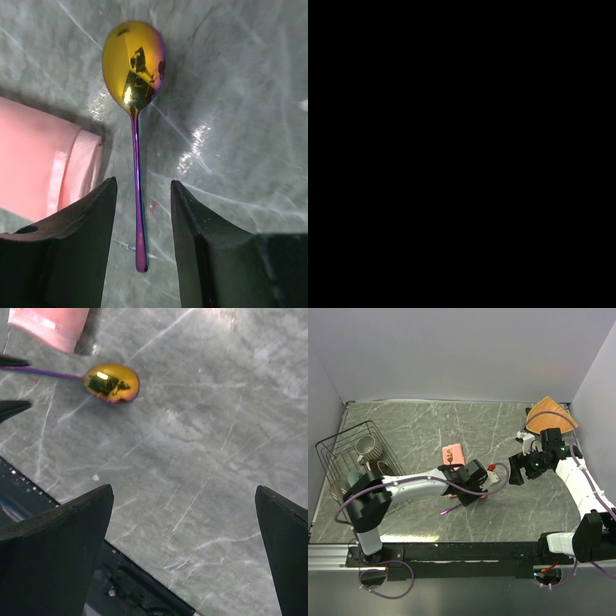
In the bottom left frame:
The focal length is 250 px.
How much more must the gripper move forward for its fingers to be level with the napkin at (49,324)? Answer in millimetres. Looks like 171 mm.
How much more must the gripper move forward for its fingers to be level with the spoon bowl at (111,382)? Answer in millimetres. Looks like 142 mm.
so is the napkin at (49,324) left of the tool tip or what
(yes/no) yes
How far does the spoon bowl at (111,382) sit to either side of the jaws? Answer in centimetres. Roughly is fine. 8 cm left, more or less.
